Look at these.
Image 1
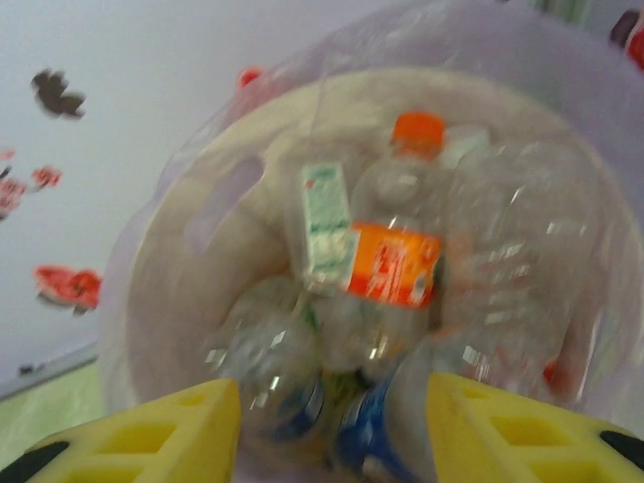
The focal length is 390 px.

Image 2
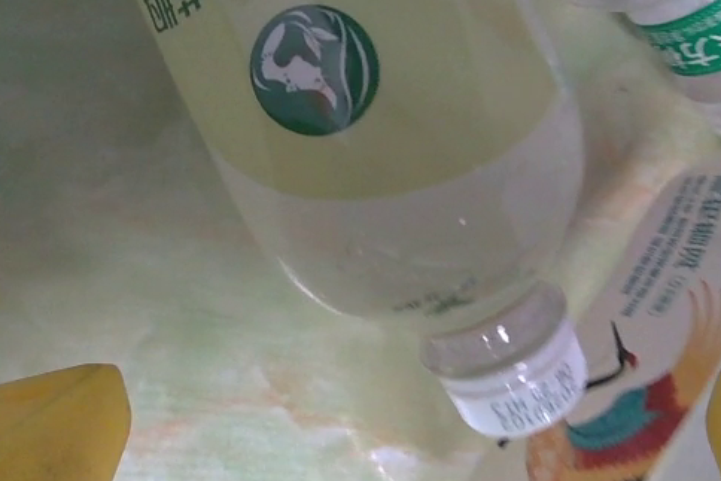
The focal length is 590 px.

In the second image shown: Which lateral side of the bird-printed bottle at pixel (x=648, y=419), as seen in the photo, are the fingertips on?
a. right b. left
b.
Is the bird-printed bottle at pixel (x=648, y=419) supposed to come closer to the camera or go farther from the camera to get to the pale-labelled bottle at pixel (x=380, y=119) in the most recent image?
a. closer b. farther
a.
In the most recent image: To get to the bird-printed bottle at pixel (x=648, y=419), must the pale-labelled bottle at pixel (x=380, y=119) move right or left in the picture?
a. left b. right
b.
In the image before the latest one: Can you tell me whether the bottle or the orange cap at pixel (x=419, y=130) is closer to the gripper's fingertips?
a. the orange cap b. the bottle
b.
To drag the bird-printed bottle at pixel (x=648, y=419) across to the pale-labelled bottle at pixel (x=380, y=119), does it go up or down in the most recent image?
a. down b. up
b.
